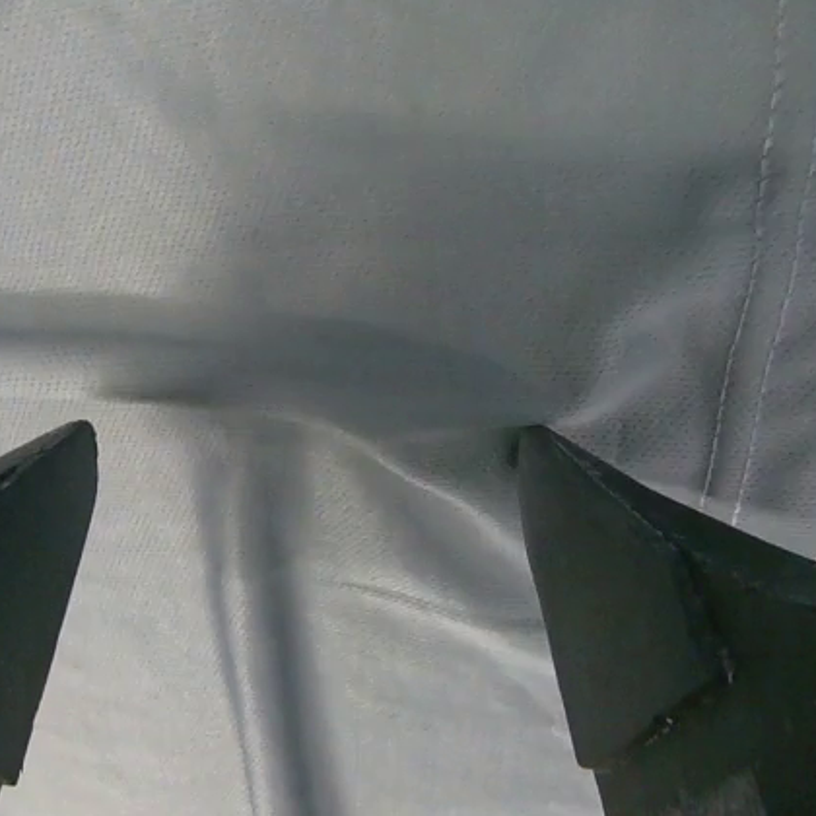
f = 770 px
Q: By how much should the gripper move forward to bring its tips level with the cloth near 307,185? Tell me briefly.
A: 2.7 cm along the approach axis.
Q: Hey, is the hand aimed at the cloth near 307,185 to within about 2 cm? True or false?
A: false
